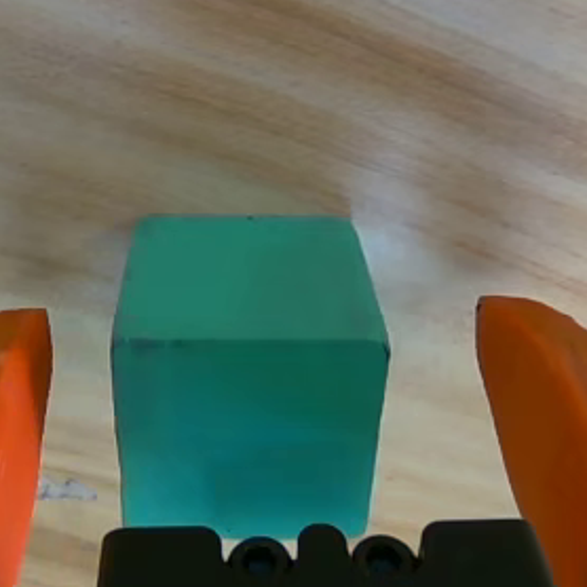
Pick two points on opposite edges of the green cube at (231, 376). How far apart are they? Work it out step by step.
True span ≈ 3.9 cm
Endpoints: (112, 376), (387, 376)
Span in pixels = 387 - 112 = 275 px
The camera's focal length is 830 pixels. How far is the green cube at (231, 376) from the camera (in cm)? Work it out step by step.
Distance from the camera = focal length × true span / span in pixels = 830 × 3.9 / 275 = 11.8 cm
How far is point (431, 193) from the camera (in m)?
0.150
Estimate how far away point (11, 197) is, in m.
0.151
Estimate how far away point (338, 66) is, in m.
0.138
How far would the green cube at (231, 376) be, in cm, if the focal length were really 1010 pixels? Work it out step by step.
Distance from the camera = focal length × true span / span in pixels = 1010 × 3.9 / 275 = 14.3 cm
